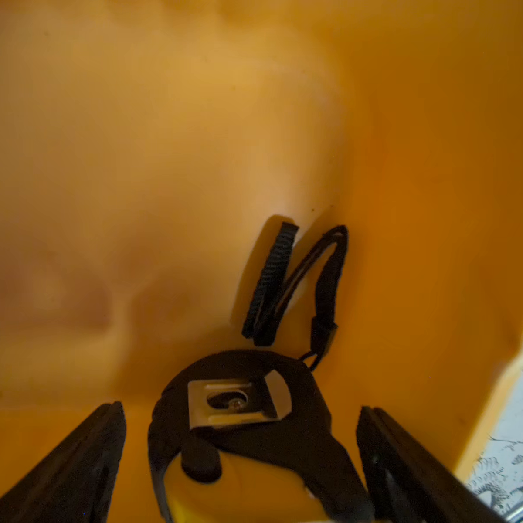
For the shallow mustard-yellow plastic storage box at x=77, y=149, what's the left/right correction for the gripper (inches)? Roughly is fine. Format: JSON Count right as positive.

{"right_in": -2}

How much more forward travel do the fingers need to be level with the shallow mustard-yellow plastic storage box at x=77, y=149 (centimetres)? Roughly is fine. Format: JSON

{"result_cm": 4}

